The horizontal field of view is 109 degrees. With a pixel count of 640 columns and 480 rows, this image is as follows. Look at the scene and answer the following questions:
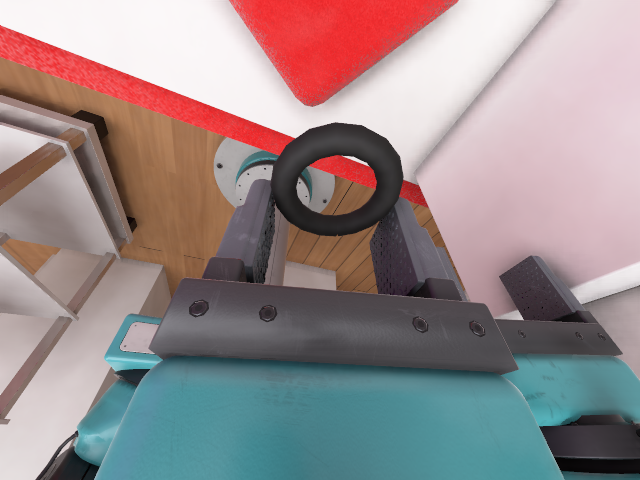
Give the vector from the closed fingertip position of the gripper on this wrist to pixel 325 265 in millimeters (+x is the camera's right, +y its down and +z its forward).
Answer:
(35, 198, 1518)

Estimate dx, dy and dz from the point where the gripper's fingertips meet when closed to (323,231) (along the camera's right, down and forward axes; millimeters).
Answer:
(-3, 10, -8)

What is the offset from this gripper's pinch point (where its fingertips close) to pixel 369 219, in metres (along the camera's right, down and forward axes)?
(0.021, 0.004, -0.014)

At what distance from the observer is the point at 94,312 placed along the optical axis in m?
1.341

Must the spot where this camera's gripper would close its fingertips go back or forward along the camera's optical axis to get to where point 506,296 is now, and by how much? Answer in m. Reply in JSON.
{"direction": "forward", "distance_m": 0.103}

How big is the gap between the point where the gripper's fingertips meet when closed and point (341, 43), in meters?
0.224

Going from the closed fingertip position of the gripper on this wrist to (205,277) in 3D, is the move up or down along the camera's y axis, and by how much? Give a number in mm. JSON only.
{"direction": "down", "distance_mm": 26}

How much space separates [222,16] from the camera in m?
0.270

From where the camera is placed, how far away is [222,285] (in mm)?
65

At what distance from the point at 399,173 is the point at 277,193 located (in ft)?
0.176

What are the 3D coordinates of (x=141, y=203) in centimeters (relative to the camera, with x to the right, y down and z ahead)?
(-93.5, -19.1, 119.8)

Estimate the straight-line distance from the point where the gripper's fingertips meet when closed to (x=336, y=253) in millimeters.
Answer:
1413

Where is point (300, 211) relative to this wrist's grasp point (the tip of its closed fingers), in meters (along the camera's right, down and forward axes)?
(-0.014, 0.000, -0.017)

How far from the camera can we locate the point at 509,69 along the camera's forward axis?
29.4cm

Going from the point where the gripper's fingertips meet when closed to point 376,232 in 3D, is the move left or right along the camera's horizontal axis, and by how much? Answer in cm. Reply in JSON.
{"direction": "right", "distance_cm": 2.9}

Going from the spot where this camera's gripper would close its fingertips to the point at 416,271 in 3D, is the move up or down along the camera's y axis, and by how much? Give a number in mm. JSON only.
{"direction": "down", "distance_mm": 26}

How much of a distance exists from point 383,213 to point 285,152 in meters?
0.055

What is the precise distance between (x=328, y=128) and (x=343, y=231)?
0.054m

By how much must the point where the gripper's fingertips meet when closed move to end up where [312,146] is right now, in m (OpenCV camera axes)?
(-0.007, -0.021, -0.044)

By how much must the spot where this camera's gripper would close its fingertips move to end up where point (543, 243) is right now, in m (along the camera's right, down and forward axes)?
(0.206, 0.017, 0.085)
